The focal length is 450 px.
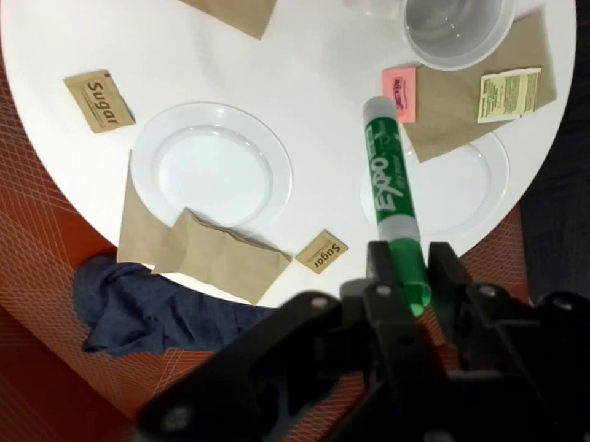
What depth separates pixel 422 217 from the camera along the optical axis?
0.583 m

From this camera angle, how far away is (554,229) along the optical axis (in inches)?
61.89

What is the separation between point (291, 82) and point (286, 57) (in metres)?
0.027

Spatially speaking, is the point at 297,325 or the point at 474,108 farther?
the point at 474,108

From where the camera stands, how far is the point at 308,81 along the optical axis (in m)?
0.479

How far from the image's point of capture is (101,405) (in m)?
1.270

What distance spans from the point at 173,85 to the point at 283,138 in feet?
0.424

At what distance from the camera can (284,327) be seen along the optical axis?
110 millimetres

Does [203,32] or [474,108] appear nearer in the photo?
[203,32]

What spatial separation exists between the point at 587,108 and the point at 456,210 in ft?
3.351

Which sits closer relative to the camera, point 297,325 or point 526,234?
point 297,325

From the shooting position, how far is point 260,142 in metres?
0.519

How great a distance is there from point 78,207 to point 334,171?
318 millimetres

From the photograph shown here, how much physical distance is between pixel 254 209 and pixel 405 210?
15.64 inches

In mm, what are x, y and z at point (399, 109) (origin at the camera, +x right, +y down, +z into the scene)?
(116, -124, 496)

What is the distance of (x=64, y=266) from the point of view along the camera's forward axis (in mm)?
984

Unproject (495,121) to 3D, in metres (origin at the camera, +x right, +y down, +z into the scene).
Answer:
(0.230, -0.114, 0.502)

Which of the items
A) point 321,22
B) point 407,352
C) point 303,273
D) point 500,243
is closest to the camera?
point 407,352

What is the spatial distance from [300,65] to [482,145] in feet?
0.767

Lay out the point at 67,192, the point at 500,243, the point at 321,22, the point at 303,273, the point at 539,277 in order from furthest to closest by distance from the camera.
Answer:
the point at 539,277 > the point at 500,243 > the point at 303,273 > the point at 67,192 > the point at 321,22

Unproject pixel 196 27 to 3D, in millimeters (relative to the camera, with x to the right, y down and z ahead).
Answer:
(-96, -189, 450)

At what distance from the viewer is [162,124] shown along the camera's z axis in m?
0.505

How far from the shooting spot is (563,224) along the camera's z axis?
155.5cm
